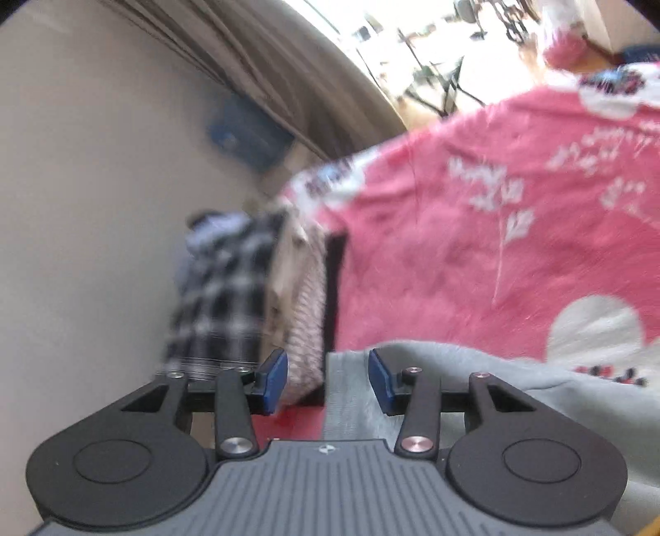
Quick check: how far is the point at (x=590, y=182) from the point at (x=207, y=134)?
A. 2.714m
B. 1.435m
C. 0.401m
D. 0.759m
B. 1.435m
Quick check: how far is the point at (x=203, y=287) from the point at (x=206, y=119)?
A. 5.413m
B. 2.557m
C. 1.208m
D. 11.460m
C. 1.208m
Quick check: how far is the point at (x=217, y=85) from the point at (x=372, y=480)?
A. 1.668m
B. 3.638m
A. 1.668m
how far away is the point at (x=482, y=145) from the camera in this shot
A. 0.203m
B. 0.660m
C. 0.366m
C. 0.366m
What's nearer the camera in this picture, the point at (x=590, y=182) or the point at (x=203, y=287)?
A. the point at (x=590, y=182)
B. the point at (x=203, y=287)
A. the point at (x=590, y=182)
